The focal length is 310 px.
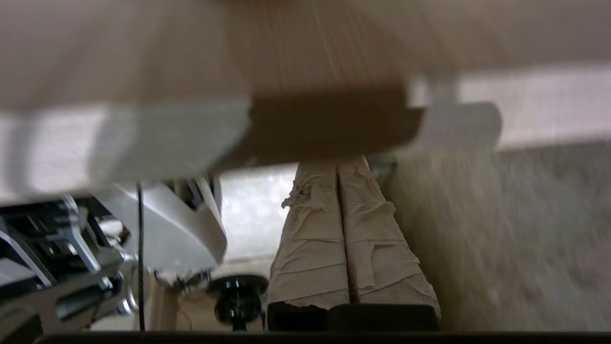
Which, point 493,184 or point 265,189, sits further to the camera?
point 265,189

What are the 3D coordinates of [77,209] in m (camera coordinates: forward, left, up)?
(0.534, 0.397, -0.065)

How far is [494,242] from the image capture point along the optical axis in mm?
478

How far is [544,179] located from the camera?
370 millimetres

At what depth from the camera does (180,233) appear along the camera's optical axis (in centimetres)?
56.2

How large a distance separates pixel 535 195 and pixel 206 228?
0.54m

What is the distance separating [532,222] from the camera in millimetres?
397

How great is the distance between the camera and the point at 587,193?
316 millimetres

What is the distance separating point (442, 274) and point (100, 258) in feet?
2.32

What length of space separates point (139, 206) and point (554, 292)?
570mm

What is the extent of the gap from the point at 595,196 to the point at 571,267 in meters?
0.09

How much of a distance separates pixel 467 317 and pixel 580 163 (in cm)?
38.3

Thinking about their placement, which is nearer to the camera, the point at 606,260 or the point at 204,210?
the point at 606,260

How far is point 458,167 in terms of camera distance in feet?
1.84

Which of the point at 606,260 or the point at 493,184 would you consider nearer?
the point at 606,260

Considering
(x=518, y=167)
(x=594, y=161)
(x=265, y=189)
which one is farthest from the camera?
(x=265, y=189)

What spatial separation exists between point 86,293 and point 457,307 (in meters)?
0.69

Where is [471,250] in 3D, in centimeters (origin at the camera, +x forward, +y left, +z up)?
(54.1, -29.4, -13.8)

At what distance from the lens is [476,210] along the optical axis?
51.7 centimetres

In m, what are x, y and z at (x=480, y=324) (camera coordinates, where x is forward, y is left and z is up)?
(0.534, -0.308, -0.268)

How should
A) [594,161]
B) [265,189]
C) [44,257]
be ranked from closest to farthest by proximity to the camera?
[594,161] → [44,257] → [265,189]

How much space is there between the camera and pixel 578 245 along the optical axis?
33.4 centimetres

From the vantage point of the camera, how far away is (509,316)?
0.46 meters
